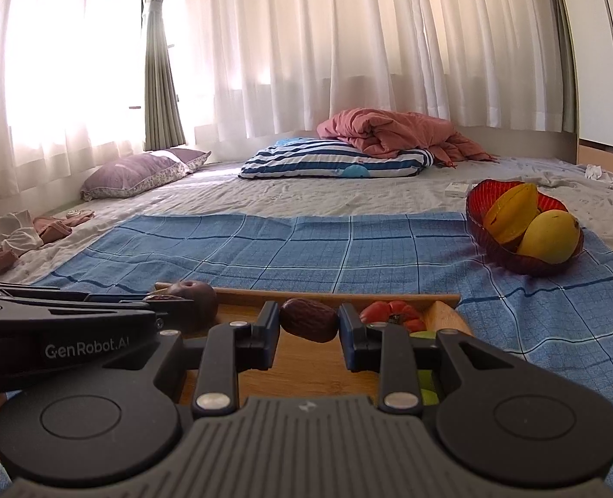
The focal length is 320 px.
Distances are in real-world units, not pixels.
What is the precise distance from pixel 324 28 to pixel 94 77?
119.2 cm

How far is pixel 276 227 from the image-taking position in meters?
0.621

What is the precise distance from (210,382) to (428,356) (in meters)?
0.060

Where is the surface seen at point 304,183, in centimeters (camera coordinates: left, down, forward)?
(0.5, -21.4, 104.2)

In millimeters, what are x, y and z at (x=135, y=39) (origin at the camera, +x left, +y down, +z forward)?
(1051, -1254, 1445)

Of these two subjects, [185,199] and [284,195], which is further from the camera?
[185,199]

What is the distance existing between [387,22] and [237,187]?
114.4cm

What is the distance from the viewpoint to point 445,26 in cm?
121.8

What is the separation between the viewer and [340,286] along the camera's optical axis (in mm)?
417

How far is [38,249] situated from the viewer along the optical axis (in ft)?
2.153

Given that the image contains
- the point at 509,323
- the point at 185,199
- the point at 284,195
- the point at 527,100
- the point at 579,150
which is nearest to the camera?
the point at 509,323

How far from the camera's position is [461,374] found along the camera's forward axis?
0.064 m

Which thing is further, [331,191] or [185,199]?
[185,199]

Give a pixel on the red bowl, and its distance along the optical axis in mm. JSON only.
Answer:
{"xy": [481, 198], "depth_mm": 483}

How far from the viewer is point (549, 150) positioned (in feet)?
4.347

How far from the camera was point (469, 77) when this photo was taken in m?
1.305

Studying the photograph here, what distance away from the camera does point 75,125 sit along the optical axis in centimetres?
110.1

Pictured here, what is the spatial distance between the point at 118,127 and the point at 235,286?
1.455m
